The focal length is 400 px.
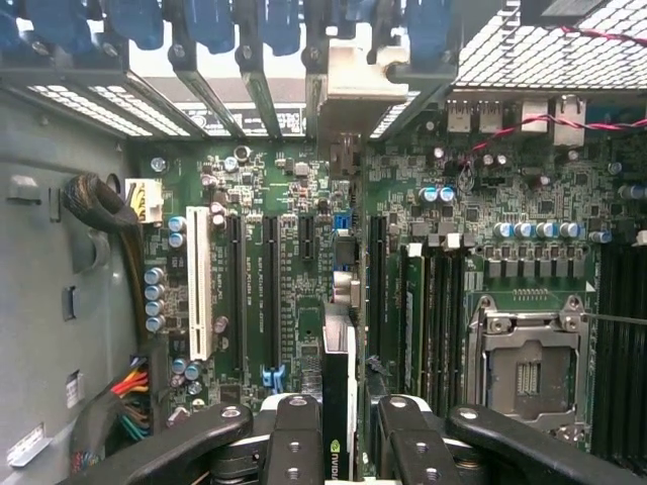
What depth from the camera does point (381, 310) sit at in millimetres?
234

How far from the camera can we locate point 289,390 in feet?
0.78

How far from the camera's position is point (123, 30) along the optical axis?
109 millimetres

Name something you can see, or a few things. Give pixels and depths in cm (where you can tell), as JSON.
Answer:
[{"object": "processor socket", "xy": [526, 369], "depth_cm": 24.3}, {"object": "green motherboard", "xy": [254, 263], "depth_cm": 23.3}, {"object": "gpu", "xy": [341, 377]}]

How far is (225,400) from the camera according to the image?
9.35 inches

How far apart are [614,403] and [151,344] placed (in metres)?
0.28

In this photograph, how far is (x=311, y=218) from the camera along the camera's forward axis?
0.22 meters

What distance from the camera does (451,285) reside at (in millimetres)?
233

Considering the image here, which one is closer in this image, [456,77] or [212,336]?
[456,77]

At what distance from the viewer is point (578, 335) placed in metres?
0.24

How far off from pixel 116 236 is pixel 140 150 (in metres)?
0.05

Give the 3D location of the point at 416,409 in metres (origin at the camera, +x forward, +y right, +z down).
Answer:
(0.104, 0.024, 0.043)

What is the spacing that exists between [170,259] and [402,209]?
138 millimetres

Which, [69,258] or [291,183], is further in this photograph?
[291,183]

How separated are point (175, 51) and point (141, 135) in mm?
110

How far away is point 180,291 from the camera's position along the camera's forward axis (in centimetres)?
23.2

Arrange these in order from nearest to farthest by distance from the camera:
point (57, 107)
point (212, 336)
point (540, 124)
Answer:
point (57, 107), point (540, 124), point (212, 336)

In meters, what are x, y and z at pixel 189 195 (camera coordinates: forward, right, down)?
(0.229, -0.077, -0.030)
